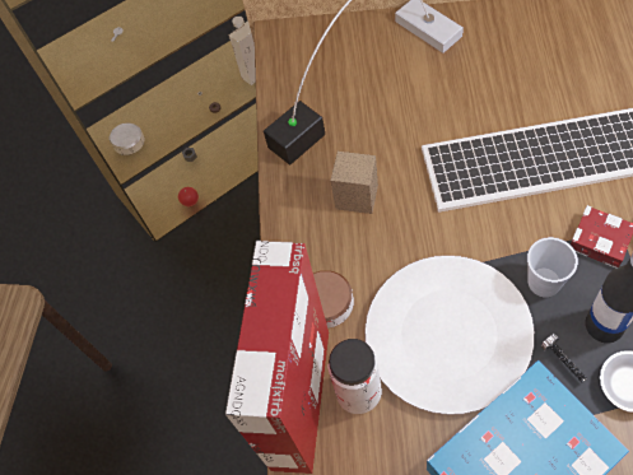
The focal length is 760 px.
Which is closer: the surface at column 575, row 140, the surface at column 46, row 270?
surface at column 575, row 140
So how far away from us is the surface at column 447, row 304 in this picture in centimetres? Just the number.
115
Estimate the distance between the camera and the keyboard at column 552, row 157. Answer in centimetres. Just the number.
124
